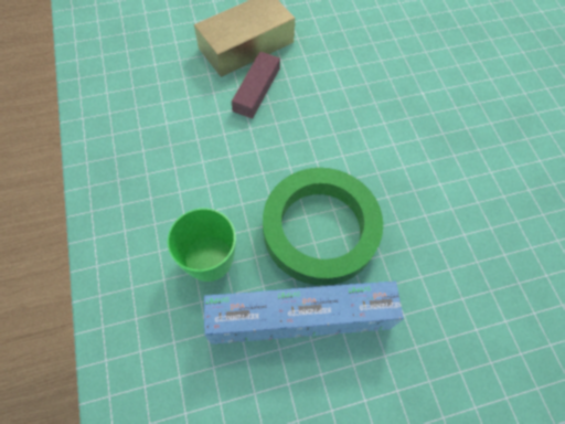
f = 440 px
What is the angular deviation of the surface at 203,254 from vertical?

90 degrees

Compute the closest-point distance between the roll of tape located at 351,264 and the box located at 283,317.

1.2 cm

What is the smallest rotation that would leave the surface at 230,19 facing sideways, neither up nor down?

90 degrees

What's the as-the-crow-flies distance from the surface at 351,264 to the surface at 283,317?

8.1 cm

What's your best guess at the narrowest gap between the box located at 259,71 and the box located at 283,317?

20.1 cm

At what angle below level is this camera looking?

65 degrees

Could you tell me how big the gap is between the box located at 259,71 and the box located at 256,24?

0.6 cm

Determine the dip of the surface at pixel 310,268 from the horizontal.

1 degree

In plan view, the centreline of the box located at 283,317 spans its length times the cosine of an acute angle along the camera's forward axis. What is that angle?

82 degrees

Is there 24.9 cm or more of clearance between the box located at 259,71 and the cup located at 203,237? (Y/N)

N

